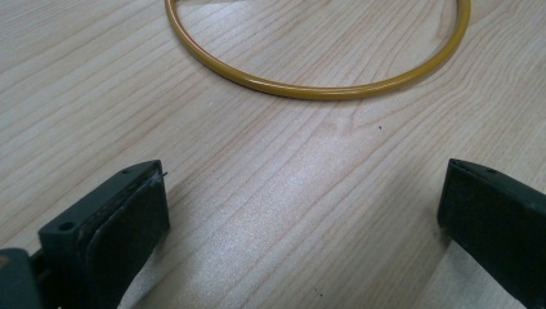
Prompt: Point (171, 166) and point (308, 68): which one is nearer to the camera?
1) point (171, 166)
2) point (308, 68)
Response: 1

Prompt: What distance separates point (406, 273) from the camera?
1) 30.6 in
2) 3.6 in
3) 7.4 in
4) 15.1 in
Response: 2

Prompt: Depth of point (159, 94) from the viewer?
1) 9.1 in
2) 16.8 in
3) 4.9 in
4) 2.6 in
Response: 3

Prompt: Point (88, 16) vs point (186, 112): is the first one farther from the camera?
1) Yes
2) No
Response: 1

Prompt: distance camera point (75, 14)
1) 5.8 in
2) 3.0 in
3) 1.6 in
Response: 1

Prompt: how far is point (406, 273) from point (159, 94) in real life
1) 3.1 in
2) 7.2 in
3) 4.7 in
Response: 3

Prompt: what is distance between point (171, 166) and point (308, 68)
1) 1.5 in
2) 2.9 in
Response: 2

